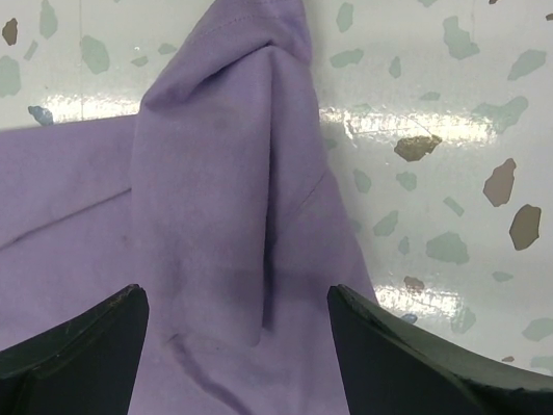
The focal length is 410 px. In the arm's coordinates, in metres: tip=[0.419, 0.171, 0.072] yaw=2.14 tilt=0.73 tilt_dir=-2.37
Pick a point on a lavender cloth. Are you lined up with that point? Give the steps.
Lavender cloth: at (201, 199)
Going straight down, the gripper lands at: (253, 269)
Gap right in the image ~ -0.024 m
Gap up in the image ~ 0.032 m
Image right, in the arm's axes = (cos(yaw), sin(yaw)) = (cos(2.14), sin(2.14)) = (-0.539, 0.842)
Image up, in the arm's axes = (-sin(yaw), cos(yaw)) = (-0.842, -0.539)
Move = gap right * image right + gap up * image up = -0.024 * (-0.539, 0.842) + 0.032 * (-0.842, -0.539) = (-0.014, -0.037) m
Target = tip + move = (0.419, 0.171) + (-0.014, -0.037) = (0.405, 0.134) m
Distance to move = sqrt((-0.014)**2 + (-0.037)**2) = 0.040 m
Lined up (within 0.02 m)? 0.040 >= 0.02, so no
